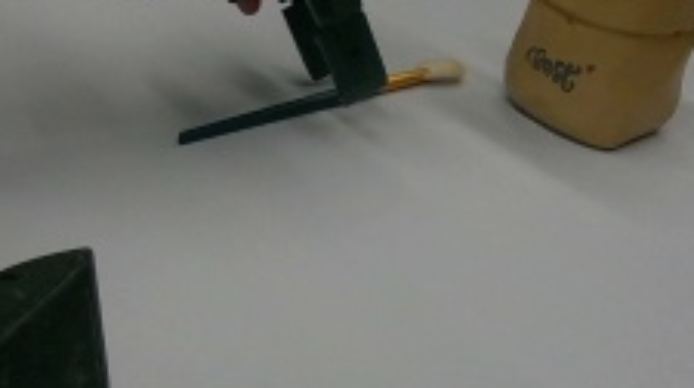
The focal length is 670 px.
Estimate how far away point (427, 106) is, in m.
0.34
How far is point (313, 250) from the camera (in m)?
0.24
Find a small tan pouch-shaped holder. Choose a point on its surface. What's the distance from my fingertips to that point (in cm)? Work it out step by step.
Where the fingertips would meet: at (422, 269), depth: about 11.2 cm
Small tan pouch-shaped holder: at (609, 32), depth: about 28.6 cm
Ahead = object depth - fingertip depth = 28.6 - 11.2 = 17.4 cm
Right of the fingertips: about 9.4 cm
Down from the fingertips: about -9.1 cm
Total distance = sqrt(ahead^2 + right^2 + down^2) = sqrt(17.4^2 + 9.4^2 + (-9.1)^2) = 21.8 cm
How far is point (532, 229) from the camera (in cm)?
26.4
